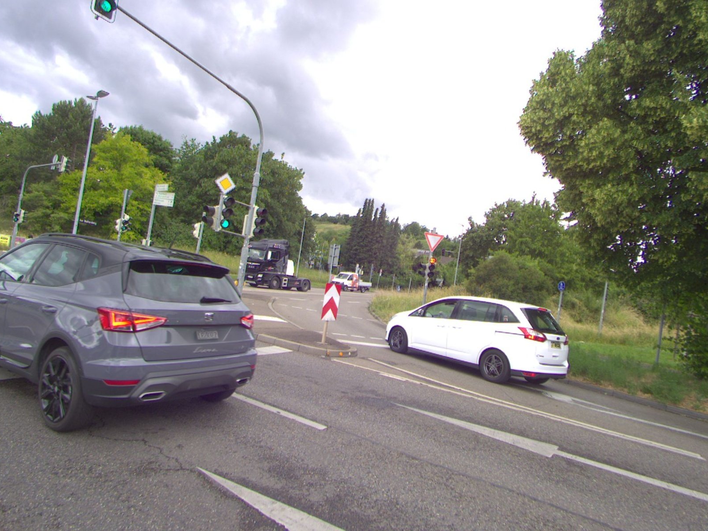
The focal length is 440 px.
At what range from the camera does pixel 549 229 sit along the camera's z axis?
33.8 meters

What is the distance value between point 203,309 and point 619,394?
958cm

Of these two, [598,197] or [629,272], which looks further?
[629,272]

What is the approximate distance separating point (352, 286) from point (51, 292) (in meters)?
50.4

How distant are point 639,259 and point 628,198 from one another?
3.68 m

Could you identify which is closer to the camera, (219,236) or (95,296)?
(95,296)

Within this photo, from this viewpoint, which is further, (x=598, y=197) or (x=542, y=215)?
(x=542, y=215)

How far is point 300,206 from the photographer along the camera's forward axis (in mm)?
64328

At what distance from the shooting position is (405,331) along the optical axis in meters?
10.6

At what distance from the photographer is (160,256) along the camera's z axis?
4469 centimetres

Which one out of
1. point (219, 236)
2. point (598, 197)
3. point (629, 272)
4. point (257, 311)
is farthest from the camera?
point (219, 236)

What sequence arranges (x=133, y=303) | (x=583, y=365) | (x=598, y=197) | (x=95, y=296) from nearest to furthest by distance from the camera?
(x=133, y=303) < (x=95, y=296) < (x=598, y=197) < (x=583, y=365)

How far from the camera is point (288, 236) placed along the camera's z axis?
208 feet

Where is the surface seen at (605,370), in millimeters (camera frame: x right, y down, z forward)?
(6239, 2511, 10723)

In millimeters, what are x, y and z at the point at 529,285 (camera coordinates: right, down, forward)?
(10421, 1133, 25891)

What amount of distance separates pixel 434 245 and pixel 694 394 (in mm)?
10035

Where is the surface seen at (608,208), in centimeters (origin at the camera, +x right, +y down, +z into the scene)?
(547, -117, 936)

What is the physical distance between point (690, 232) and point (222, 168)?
2084 inches

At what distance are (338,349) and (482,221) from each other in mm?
39265

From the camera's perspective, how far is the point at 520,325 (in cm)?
847

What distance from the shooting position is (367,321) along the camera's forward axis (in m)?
19.6

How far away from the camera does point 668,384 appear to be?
9.18 metres

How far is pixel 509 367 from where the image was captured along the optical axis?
833 cm
